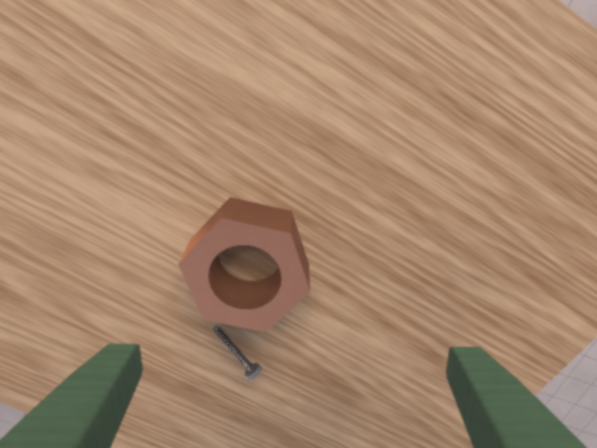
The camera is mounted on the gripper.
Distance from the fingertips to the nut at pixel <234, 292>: 7.5 centimetres.
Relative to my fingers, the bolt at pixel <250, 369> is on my left.
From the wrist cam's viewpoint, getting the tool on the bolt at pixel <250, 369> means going down.
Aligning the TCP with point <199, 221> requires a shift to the left.
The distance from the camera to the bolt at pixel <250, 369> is 20.0 centimetres.
